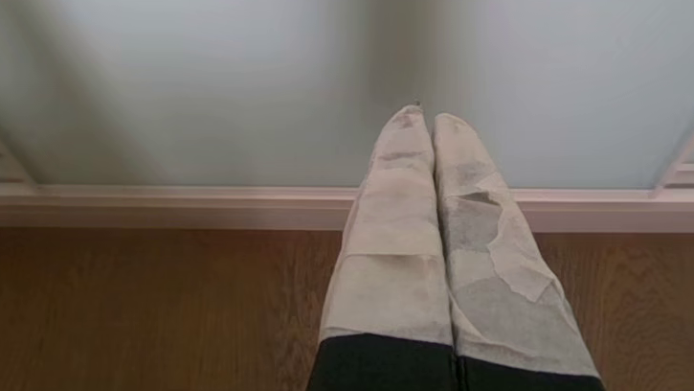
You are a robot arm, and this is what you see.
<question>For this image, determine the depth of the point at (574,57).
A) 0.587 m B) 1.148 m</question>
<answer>A</answer>
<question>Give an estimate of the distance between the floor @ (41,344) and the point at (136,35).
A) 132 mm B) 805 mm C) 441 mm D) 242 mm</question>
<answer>C</answer>
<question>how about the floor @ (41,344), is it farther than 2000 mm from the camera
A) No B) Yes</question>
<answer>A</answer>
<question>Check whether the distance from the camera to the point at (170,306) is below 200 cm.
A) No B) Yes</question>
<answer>B</answer>
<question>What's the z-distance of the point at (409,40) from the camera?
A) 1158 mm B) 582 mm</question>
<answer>B</answer>
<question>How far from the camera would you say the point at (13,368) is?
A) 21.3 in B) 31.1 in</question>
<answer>B</answer>
